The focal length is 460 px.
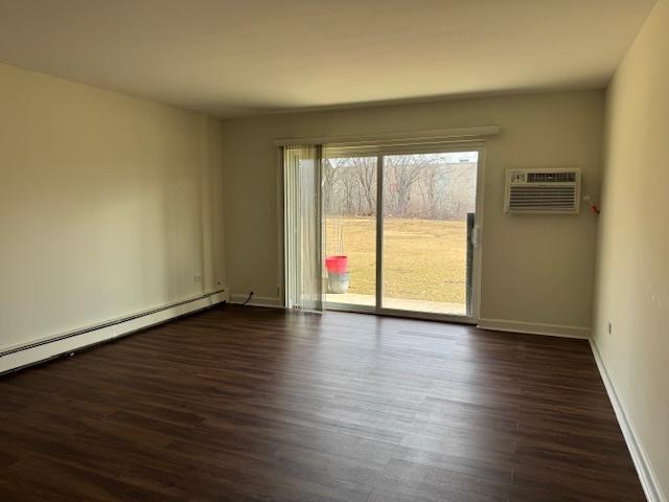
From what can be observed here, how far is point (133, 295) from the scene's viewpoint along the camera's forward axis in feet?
16.2

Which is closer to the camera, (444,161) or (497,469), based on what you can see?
(497,469)

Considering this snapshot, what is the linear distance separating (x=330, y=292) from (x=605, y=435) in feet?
11.9

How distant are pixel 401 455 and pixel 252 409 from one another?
3.51ft

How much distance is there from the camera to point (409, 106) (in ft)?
17.0

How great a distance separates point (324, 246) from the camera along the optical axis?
18.9ft

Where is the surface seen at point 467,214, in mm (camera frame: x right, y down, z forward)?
(1469, -398, 5121)

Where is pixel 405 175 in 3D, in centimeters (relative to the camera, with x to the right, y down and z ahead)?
(82, -88, 539)

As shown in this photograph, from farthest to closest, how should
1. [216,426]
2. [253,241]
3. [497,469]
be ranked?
[253,241], [216,426], [497,469]

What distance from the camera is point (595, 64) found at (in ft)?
12.0

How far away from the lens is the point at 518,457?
2.49m

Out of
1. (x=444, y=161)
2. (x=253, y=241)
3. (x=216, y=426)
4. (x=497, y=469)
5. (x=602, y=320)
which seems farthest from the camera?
(x=253, y=241)

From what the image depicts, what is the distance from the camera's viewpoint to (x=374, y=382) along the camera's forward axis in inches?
139

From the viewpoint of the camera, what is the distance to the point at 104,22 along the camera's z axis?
2.78 metres

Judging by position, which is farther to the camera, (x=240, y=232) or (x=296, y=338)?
(x=240, y=232)

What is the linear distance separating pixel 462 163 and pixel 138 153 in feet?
11.5

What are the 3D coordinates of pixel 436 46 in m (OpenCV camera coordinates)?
(0.71, -1.42, 3.22)

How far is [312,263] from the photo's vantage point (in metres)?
5.77

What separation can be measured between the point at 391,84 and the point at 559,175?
191 centimetres

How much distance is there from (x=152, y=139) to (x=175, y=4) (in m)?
2.78

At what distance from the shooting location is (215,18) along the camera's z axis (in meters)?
2.73

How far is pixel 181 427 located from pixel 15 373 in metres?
1.83

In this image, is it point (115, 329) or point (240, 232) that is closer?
point (115, 329)
